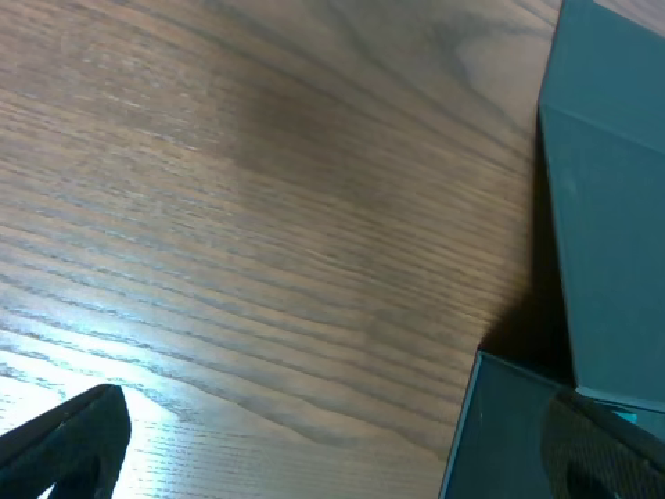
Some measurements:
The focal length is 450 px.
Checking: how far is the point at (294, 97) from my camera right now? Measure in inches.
Around 9.9 in.

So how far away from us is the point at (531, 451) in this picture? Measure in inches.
Roughly 9.2 in.

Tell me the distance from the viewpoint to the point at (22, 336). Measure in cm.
Roughly 22.0 cm.

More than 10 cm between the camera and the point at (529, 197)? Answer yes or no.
Yes

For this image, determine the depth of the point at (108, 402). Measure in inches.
Roughly 3.5 in.

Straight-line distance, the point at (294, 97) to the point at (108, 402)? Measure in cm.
Looks like 20.0 cm.

